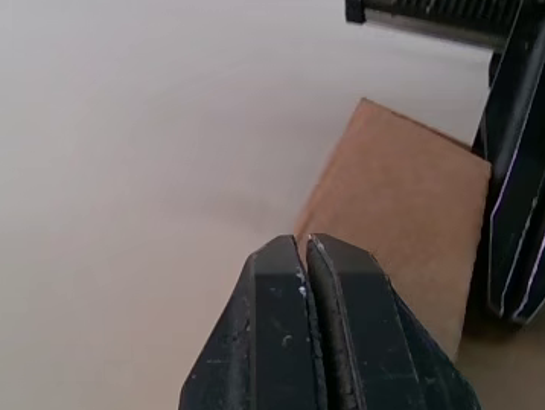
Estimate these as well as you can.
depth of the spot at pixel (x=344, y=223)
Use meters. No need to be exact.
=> 0.11 m
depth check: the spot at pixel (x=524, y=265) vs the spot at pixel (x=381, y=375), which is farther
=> The spot at pixel (x=524, y=265)
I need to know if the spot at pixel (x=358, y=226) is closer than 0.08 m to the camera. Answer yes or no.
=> No
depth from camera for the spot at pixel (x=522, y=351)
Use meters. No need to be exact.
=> 0.11 m
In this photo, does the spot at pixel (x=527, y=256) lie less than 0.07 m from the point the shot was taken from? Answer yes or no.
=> No
